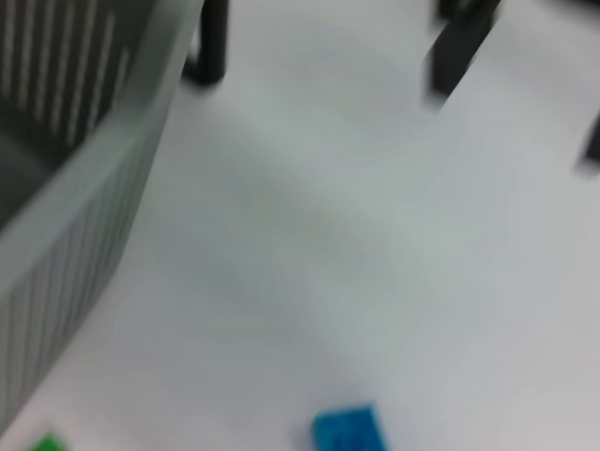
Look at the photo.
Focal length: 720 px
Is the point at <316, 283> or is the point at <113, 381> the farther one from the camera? The point at <316, 283>.
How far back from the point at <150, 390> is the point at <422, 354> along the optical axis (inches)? Around 2.7 inches.
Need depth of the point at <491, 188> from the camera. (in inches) Around 20.3 inches.
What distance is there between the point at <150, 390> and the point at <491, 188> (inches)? Around 11.3 inches.
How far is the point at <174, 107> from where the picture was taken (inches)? Around 17.8 inches.
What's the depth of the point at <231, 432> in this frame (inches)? Around 13.6 inches.
